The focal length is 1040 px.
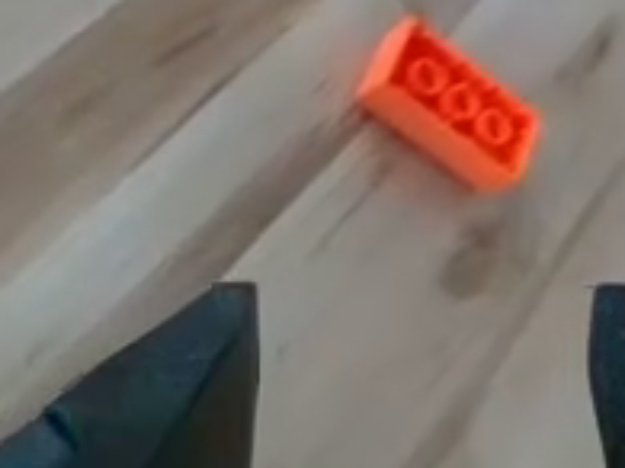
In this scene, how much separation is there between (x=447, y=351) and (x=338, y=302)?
46 millimetres

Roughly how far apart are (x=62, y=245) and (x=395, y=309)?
0.386ft

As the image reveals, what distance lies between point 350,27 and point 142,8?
0.081 meters

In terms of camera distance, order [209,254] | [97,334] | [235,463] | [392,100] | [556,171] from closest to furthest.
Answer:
[235,463]
[97,334]
[209,254]
[392,100]
[556,171]

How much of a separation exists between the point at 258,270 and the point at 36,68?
9.5cm

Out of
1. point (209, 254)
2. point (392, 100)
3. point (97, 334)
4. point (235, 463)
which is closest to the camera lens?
point (235, 463)

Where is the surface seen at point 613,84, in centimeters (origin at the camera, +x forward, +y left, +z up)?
(44.2, -13.1, 6.5)

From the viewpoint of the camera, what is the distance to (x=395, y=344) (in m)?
0.362

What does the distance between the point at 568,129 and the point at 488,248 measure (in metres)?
0.071

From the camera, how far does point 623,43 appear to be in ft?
1.482

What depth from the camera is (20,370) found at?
0.991 feet

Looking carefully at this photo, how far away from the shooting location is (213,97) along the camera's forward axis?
1.148 ft

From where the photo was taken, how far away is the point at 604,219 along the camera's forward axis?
0.421m

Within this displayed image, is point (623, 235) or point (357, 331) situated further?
point (623, 235)

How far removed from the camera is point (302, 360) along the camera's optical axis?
1.128ft

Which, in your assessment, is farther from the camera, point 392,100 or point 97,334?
point 392,100

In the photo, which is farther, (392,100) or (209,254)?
(392,100)

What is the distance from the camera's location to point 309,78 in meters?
0.370

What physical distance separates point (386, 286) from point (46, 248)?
118 mm

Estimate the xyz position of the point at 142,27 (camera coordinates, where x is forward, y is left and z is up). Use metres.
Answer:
(0.344, 0.056, 0.069)

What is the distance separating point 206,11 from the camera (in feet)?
1.169

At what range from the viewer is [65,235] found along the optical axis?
0.316m

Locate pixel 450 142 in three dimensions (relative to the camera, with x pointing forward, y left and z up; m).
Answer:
(0.373, -0.050, 0.033)
